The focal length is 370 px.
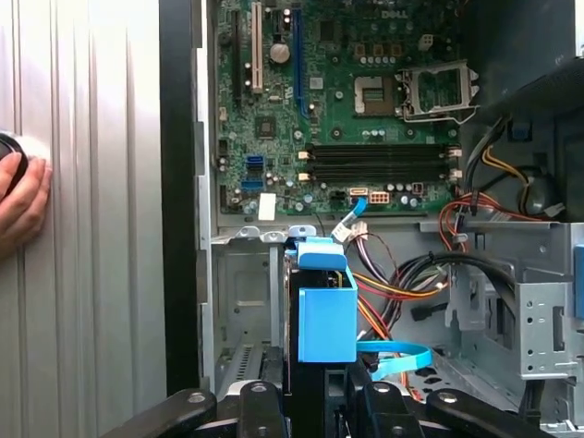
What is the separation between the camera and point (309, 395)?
0.124 m

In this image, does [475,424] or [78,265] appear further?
[78,265]

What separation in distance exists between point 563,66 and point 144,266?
1.306ft

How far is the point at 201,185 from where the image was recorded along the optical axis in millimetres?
218

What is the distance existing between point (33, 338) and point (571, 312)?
48.1 cm

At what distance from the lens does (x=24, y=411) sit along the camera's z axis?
0.383 meters

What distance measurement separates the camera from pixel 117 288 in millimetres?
386

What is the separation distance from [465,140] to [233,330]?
0.313 meters

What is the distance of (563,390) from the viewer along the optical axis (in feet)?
0.773

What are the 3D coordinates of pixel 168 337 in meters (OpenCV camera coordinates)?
(-0.072, 0.069, 0.210)

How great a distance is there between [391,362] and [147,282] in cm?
27.7

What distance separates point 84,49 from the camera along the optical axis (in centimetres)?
38.5

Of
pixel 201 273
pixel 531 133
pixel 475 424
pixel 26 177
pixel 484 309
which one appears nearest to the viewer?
pixel 475 424

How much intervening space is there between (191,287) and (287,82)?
0.245 m

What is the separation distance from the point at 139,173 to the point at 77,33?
0.162 meters

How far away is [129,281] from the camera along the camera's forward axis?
38.6 centimetres

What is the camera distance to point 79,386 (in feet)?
1.261

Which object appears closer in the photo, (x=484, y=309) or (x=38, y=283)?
(x=484, y=309)

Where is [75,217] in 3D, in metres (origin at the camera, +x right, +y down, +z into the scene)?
(-0.230, -0.001, 0.385)

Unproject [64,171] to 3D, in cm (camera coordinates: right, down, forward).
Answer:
(-24.1, -5.0, 38.4)

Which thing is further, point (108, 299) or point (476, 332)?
point (108, 299)

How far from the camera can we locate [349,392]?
0.122 metres

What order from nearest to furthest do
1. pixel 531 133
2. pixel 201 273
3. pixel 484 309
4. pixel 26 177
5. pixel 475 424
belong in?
pixel 475 424 < pixel 201 273 < pixel 484 309 < pixel 26 177 < pixel 531 133
